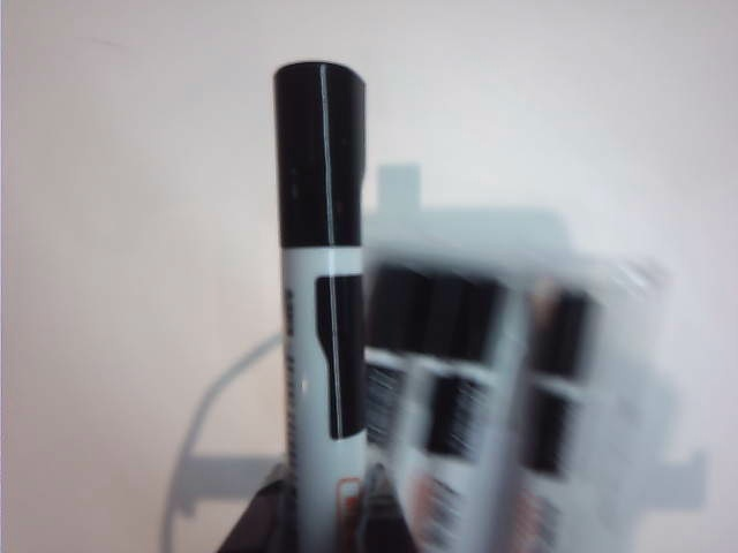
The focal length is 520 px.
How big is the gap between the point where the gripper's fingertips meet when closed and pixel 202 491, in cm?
12.0

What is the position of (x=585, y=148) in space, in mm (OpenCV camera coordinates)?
(79, -48, 199)

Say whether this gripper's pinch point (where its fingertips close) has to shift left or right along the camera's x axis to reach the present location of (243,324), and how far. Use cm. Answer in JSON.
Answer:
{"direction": "left", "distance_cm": 4.1}

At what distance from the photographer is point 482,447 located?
0.17m

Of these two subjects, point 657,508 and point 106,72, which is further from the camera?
point 106,72

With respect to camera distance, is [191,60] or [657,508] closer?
[657,508]

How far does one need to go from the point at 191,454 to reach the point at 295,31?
169mm

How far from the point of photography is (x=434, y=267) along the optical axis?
0.18 meters

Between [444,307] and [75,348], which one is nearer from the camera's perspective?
[444,307]

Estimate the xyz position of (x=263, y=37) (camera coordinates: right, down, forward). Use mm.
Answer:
(-45, -96, 212)

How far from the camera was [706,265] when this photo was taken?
0.629ft

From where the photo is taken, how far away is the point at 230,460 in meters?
0.19

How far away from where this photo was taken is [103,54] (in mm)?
215

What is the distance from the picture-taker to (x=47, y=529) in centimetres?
19.6

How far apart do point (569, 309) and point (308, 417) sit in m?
0.12

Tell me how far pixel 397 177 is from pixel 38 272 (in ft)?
0.48

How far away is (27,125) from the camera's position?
8.42 inches

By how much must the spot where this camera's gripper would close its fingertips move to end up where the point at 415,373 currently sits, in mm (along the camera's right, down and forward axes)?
(22, -4, 81)

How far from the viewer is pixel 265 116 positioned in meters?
0.21

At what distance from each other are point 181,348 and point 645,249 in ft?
0.58

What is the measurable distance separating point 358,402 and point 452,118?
144mm

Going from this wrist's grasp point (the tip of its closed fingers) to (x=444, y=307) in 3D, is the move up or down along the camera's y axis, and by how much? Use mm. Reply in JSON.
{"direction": "up", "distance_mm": 26}

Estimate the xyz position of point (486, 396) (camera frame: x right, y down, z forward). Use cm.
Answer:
(3.7, 4.1, 17.4)

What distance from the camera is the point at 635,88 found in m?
0.20
